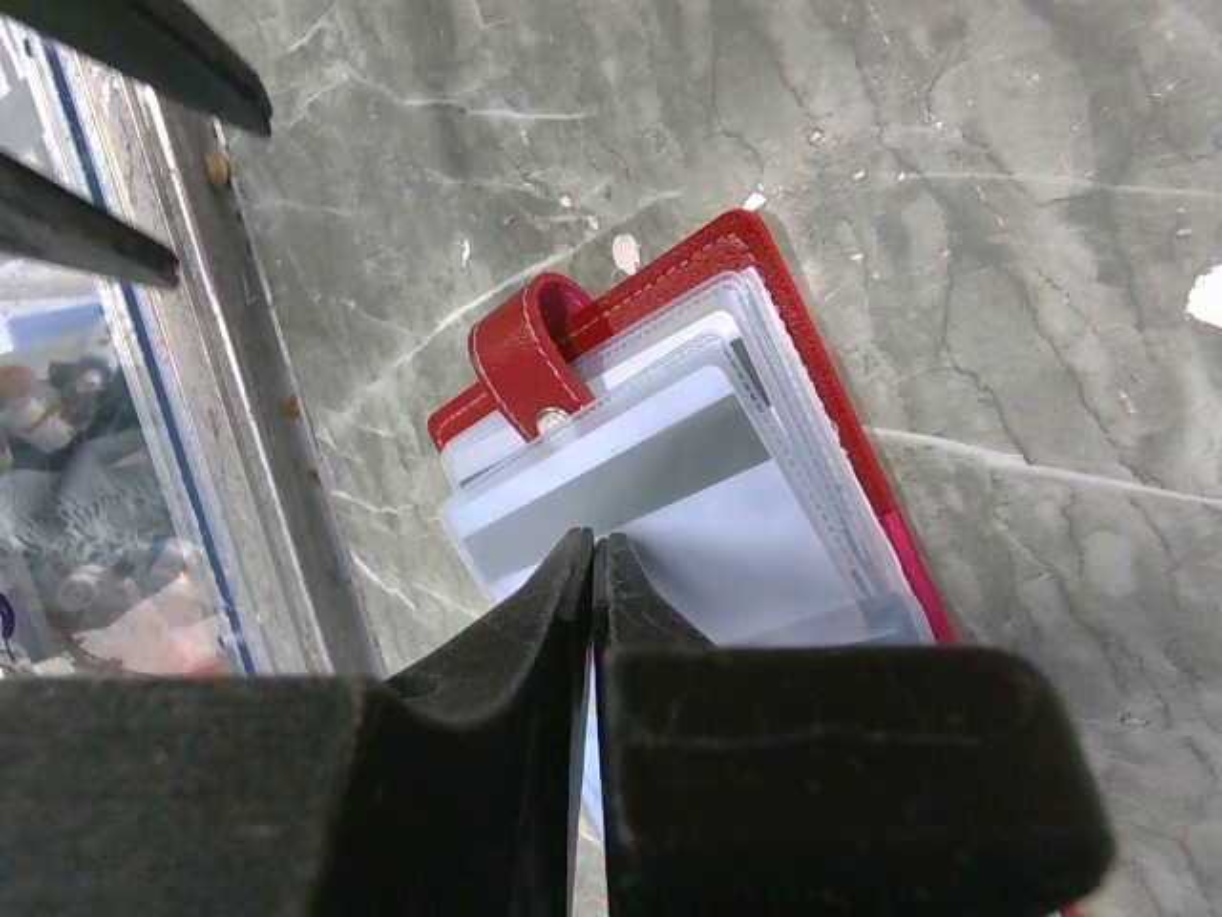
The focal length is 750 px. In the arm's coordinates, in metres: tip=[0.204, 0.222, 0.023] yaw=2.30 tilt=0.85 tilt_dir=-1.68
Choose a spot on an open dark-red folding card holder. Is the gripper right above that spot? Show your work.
Open dark-red folding card holder: pixel (526, 365)
Spot straight below the gripper: (653, 516)
Error right in the picture: about -0.018 m
Error up in the picture: about 0.034 m
Picture right, in the arm's axes = (cos(yaw), sin(yaw)) = (cos(2.30), sin(2.30)) = (-0.666, 0.746)
Picture up, in the arm's axes = (-sin(yaw), cos(yaw)) = (-0.746, -0.666)
Move = error right * picture right + error up * picture up = -0.018 * (-0.666, 0.746) + 0.034 * (-0.746, -0.666) = (-0.013, -0.036) m
Goal = tip + move = (0.204, 0.222) + (-0.013, -0.036) = (0.191, 0.186) m
Length of the move = sqrt((-0.013)^2 + (-0.036)^2) = 0.038 m
Lined up (within 0.02 m)? 0.038 >= 0.02, so no
